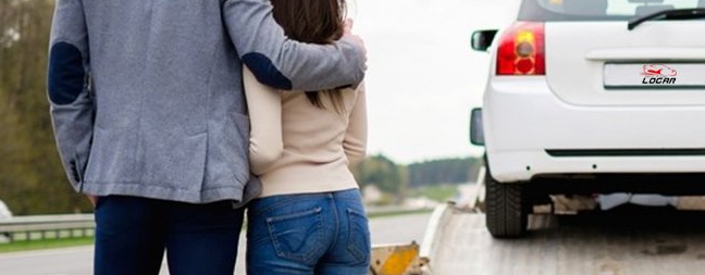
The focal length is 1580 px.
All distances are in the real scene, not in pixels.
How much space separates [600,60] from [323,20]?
359cm

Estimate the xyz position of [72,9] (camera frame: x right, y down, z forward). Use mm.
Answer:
(-611, -281, 3480)

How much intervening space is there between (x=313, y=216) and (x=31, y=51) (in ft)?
200

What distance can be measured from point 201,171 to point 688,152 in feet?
13.3

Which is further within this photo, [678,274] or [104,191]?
[678,274]

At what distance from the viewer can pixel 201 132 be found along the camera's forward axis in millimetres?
3404

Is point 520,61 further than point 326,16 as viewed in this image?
Yes

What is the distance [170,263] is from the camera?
346 cm

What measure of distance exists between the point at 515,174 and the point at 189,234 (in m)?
3.89

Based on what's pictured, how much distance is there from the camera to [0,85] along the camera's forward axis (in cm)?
6062

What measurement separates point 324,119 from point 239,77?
0.87ft

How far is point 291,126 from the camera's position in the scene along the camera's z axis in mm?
3649

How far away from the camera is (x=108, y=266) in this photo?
11.3ft

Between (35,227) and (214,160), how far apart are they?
3120cm

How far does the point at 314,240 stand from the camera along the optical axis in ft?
11.8

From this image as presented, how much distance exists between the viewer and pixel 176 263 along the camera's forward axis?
348 centimetres

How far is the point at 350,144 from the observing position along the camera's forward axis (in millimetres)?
3839

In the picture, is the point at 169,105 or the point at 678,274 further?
the point at 678,274

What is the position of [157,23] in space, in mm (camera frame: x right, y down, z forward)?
(-419, -246, 3412)

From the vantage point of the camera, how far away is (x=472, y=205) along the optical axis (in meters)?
9.41

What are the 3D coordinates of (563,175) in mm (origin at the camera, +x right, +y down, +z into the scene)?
(963, 175, 7178)
